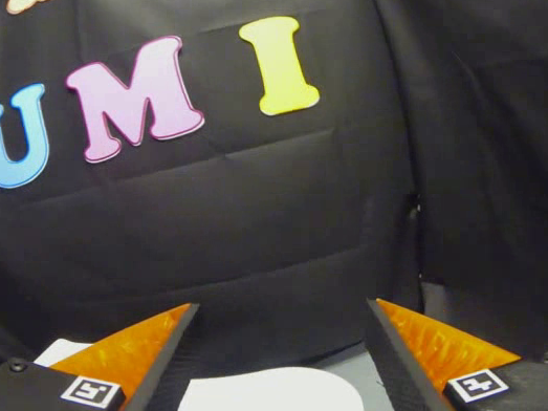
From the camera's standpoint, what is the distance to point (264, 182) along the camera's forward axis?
903 mm

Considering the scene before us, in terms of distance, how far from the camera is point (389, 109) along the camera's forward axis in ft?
2.921

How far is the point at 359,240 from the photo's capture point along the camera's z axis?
96.8 centimetres

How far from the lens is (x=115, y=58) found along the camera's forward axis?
2.700 feet

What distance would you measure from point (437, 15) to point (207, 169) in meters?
0.742

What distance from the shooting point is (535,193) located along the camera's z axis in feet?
1.912

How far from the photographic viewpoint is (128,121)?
2.812 feet

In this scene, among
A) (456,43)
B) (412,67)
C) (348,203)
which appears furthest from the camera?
(348,203)

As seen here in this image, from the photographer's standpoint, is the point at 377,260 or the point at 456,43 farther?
the point at 377,260

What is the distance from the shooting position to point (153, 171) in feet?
2.898

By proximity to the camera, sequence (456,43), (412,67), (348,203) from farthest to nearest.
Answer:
(348,203) → (412,67) → (456,43)

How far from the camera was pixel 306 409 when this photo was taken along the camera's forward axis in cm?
55.9

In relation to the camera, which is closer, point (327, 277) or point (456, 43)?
point (456, 43)

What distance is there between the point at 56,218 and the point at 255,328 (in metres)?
0.711

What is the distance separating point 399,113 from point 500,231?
467mm

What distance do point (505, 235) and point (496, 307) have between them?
0.879 ft

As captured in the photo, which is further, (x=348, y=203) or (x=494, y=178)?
(x=348, y=203)

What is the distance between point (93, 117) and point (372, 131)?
0.792m

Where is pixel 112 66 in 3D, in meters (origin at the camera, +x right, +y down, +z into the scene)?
(-0.469, -0.439, 0.827)

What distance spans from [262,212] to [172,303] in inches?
16.50

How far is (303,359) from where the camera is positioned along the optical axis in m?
1.054

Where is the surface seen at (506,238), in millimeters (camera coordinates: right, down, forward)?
(561, 111, 697)

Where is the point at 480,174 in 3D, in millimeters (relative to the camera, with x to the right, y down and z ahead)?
(497, -72, 720)
